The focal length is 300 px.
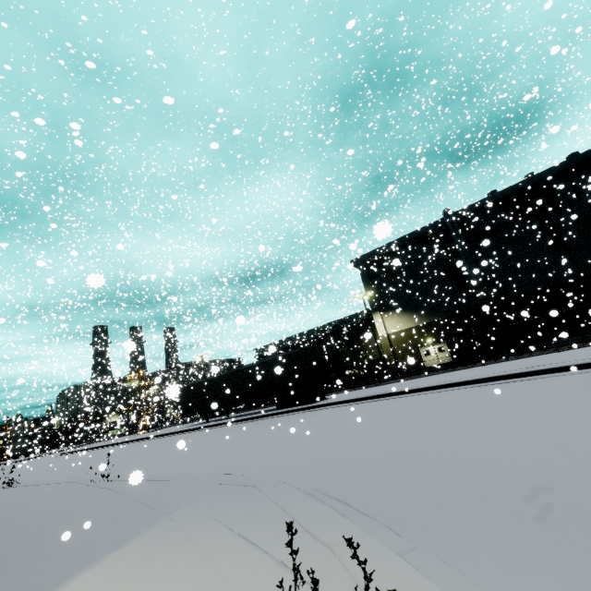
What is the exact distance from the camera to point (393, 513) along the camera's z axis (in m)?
3.11

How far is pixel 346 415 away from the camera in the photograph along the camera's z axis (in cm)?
1191

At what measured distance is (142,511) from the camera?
4.30 metres

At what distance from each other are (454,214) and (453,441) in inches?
1329

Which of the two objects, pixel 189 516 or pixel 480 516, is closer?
pixel 480 516

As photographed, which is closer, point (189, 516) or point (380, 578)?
point (380, 578)

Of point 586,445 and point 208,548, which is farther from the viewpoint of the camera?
point 586,445

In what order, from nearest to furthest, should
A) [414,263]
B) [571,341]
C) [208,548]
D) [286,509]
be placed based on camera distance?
[208,548], [286,509], [571,341], [414,263]

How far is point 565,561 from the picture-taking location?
77.2 inches

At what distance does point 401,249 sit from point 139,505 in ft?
122

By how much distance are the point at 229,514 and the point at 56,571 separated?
5.56 feet

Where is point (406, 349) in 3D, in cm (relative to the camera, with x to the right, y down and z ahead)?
(1333, 647, 3541)

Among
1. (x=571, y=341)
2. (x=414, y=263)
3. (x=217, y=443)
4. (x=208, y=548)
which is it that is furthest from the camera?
(x=414, y=263)

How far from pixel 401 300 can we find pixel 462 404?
29.4 m

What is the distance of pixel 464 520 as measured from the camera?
2693mm

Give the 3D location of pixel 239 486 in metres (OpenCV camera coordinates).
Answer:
(-0.84, 2.85, 4.42)

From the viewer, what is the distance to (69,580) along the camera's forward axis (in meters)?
2.70

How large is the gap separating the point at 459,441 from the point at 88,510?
21.4 ft

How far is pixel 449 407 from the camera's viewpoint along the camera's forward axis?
8.34 meters

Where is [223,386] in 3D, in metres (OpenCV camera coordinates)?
(-6.02, 7.55, 24.53)

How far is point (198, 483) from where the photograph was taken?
17.1ft

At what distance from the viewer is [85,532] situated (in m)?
3.95

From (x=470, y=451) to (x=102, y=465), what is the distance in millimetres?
7886
